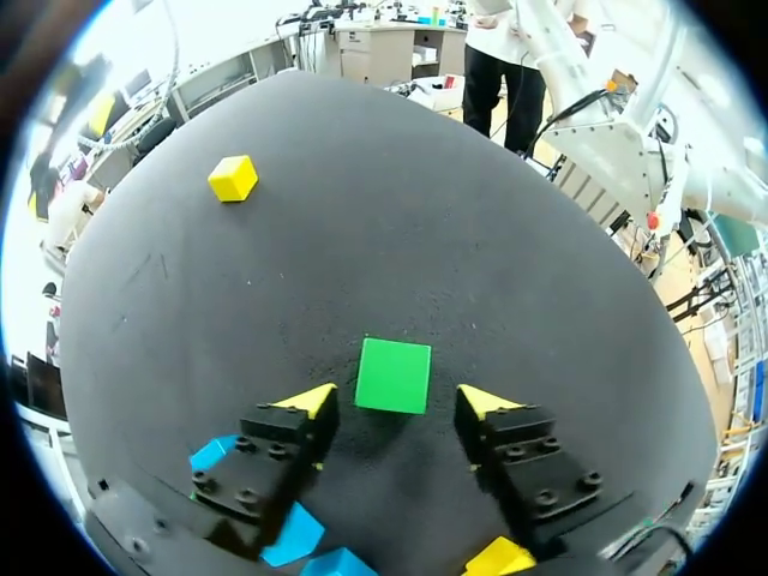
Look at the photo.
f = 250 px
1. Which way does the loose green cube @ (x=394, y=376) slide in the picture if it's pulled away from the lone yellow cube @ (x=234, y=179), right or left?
right
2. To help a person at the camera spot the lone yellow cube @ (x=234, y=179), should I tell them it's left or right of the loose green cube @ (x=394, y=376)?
left
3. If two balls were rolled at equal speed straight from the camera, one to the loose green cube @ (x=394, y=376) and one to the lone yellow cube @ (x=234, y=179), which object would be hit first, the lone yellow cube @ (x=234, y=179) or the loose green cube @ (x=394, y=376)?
the loose green cube
